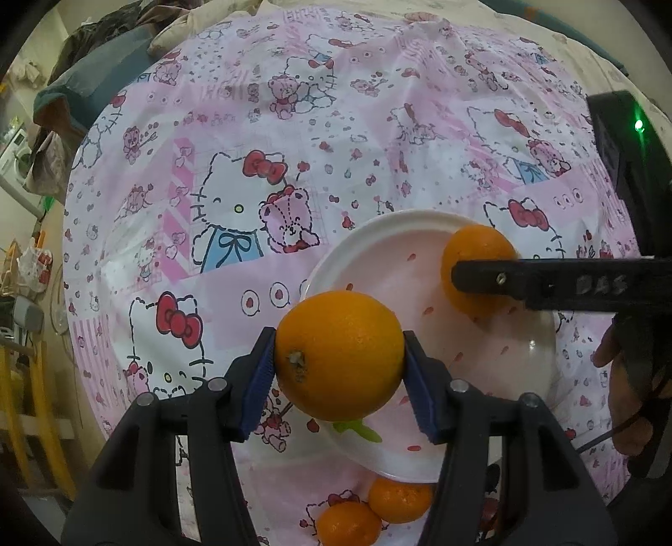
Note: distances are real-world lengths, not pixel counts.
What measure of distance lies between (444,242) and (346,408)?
0.491 ft

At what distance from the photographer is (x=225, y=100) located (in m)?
0.24

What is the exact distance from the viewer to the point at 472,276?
136 millimetres

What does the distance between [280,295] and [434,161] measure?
193 millimetres

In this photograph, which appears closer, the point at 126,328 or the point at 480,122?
the point at 126,328

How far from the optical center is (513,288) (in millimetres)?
108

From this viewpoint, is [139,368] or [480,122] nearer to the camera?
[139,368]

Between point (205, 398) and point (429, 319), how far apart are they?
160 mm

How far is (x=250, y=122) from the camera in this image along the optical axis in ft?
0.83

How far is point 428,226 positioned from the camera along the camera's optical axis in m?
0.19

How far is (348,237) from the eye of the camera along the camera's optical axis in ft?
0.61

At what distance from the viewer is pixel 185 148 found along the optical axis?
0.22 m

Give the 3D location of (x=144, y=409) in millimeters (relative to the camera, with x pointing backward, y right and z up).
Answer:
(-56, -62, -45)

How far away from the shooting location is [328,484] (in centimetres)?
13.2

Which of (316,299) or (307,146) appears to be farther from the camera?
(307,146)

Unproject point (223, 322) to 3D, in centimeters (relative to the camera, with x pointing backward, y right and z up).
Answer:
(-16.9, -8.1, -3.8)

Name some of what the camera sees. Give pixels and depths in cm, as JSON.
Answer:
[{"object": "Hello Kitty cloth", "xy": [235, 177], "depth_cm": 22.2}, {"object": "white plate", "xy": [420, 227], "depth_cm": 19.2}]

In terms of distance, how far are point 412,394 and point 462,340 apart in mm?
109
